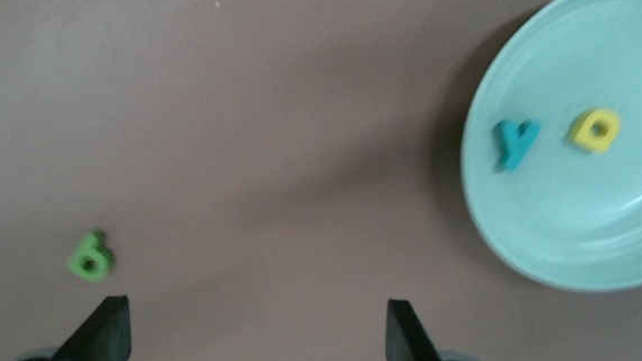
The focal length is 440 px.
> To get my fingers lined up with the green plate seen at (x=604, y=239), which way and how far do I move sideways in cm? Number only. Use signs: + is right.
22.8
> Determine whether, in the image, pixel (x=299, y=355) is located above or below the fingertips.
below
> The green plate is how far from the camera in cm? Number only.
29.8
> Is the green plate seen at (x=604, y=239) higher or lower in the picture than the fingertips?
higher
